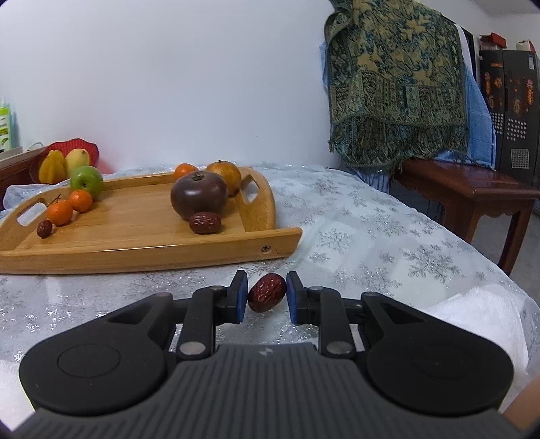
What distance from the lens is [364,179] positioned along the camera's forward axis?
2.153 feet

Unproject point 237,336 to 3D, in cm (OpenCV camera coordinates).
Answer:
(-1.9, 7.7, 14.7)

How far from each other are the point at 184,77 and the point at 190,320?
734 millimetres

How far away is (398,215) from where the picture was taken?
32.8 cm

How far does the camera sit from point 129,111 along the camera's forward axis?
2.047 feet

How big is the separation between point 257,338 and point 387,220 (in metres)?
0.241

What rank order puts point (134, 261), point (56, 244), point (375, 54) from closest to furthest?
1. point (134, 261)
2. point (56, 244)
3. point (375, 54)

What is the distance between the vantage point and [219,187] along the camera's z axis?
10.28 inches

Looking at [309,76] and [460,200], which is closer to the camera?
[460,200]

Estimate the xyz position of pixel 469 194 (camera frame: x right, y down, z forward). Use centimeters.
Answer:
(40.9, -4.5, 38.7)

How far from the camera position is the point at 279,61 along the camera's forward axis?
0.652m

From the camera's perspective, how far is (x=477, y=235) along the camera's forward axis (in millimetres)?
453

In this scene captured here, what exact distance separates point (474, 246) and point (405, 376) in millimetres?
635

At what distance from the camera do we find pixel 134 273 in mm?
193

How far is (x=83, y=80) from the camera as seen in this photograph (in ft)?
1.781

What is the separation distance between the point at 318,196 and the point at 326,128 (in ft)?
1.528

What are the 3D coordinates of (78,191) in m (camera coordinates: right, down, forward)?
(-0.268, -0.034, 0.282)

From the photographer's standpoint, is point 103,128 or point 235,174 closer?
point 235,174

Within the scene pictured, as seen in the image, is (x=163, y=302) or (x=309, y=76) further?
(x=309, y=76)

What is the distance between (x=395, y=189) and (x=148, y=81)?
0.800 meters

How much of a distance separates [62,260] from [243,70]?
2.221ft

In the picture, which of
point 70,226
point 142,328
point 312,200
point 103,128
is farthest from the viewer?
point 103,128

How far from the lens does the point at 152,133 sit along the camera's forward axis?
0.666m
